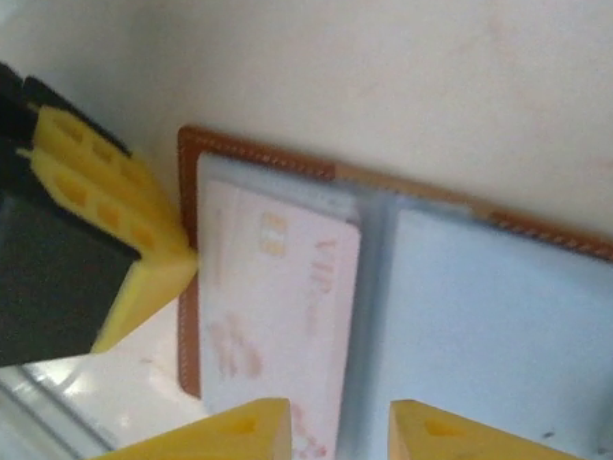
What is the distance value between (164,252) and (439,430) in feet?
0.340

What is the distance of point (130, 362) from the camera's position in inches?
9.31

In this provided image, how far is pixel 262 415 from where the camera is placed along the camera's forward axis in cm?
8.2

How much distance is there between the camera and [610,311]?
115 millimetres

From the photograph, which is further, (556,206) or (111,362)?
(111,362)

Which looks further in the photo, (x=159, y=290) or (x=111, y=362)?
(x=111, y=362)

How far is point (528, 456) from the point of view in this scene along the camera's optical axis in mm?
69

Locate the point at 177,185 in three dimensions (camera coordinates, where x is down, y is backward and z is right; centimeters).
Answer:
(-1.5, -18.4, -4.4)

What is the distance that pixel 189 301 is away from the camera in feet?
0.645

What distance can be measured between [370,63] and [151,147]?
0.088 metres

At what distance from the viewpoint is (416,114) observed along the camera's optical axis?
131 mm

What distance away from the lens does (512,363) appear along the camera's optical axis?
5.09 inches

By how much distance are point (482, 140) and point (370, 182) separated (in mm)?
32

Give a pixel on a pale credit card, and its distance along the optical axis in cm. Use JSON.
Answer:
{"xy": [274, 314], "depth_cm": 16.0}

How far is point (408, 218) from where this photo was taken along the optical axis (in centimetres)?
13.5

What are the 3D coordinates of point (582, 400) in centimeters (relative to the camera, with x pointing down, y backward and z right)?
(4.0, -12.3, 6.5)

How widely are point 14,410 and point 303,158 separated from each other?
10.73 inches

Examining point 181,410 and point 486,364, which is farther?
point 181,410
